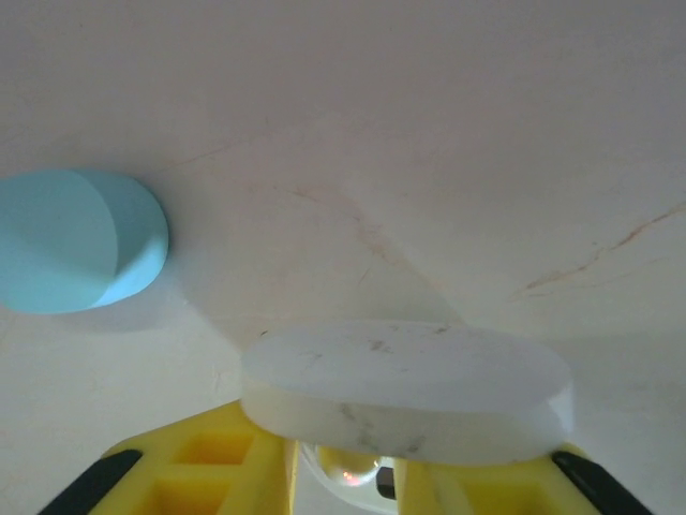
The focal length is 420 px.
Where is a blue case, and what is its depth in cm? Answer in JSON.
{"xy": [75, 251], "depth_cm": 11.2}
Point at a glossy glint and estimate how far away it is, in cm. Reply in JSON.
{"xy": [344, 467], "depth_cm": 8.4}
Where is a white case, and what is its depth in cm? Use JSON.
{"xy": [401, 392], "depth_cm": 6.1}
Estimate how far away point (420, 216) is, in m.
0.106
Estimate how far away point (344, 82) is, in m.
0.107
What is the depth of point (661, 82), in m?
0.086
